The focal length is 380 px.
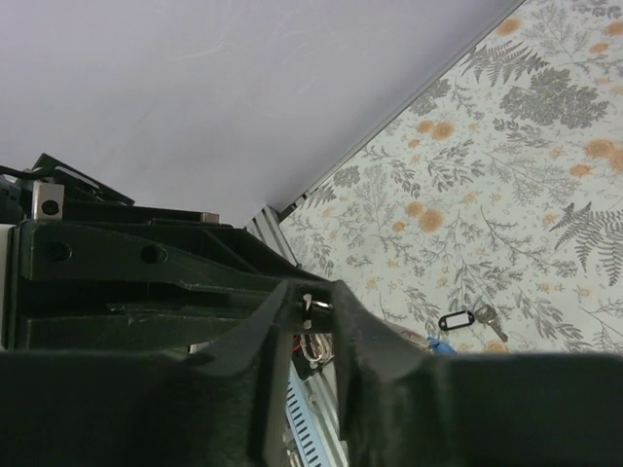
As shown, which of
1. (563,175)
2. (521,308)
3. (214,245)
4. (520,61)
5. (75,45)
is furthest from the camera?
(520,61)

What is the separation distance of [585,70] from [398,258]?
1.312 ft

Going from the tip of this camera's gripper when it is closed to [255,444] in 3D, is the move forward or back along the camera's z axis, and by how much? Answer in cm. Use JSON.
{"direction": "back", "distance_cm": 8.8}

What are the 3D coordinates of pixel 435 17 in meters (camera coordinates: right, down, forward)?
(0.234, -0.429, 0.732)

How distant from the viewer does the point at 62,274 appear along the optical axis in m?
0.139

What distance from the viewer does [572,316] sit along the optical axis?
441 millimetres

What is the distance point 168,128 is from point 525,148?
23.44 inches

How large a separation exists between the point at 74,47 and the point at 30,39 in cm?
5.2

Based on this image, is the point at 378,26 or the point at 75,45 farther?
the point at 378,26

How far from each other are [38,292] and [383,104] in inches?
30.76

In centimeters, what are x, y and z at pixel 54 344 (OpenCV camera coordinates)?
(-9.7, 4.0, 14.0)

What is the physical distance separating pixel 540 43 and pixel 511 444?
79.2cm

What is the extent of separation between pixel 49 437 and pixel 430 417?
31mm

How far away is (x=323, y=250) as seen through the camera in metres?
0.714

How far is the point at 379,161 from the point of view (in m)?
0.733

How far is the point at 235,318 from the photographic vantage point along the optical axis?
6.19 inches

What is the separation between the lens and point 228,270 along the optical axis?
0.157 m

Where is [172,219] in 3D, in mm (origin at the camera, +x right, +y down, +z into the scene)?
(-72, -9, 193)

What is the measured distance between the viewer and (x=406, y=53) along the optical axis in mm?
758

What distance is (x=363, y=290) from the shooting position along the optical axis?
0.625 m

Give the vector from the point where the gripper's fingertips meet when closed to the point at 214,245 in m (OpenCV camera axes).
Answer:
(-0.049, -0.015, 0.040)

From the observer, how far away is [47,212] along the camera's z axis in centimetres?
15.2

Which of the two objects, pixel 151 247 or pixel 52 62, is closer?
pixel 151 247

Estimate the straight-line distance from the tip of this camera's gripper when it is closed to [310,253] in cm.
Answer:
58.3

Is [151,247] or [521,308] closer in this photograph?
[151,247]

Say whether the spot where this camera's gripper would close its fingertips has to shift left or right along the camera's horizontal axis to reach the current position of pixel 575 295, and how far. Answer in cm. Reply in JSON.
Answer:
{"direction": "right", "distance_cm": 31.1}

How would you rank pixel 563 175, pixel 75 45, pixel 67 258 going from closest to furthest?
pixel 67 258 → pixel 563 175 → pixel 75 45
